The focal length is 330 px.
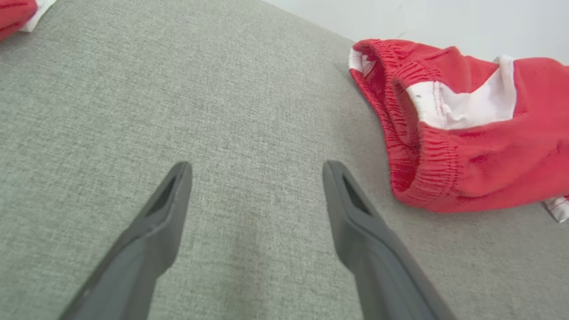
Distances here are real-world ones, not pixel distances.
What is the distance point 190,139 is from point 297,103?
0.082 meters

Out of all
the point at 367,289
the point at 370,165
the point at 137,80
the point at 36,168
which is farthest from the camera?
the point at 370,165

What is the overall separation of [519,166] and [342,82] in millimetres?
125

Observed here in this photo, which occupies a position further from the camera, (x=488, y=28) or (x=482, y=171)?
(x=488, y=28)

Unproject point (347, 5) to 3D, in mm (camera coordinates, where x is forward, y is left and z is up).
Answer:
(523, -99, 247)

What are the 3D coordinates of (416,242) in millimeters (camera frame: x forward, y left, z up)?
(178, -66, -42)

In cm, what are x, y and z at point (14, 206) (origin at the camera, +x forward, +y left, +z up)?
(9.9, 8.9, -1.6)

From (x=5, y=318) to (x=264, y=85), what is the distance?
0.537 feet

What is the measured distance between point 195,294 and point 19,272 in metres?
0.054

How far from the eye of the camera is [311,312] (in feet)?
0.424

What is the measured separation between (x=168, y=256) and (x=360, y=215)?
1.90 inches

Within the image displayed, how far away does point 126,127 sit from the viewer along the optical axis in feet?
0.448

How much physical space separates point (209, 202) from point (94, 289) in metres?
0.075

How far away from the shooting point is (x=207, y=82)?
0.180 m

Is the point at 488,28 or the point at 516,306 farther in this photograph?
the point at 488,28

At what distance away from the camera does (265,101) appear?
19.3 cm

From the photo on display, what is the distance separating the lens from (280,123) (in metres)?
0.187

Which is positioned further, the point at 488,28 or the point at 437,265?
the point at 488,28

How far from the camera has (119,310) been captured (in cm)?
5.9

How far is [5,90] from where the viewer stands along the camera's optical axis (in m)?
0.120

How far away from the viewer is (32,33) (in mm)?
143

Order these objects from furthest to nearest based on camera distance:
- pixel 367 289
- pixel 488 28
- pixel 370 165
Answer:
pixel 488 28 → pixel 370 165 → pixel 367 289

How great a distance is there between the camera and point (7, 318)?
0.275 feet
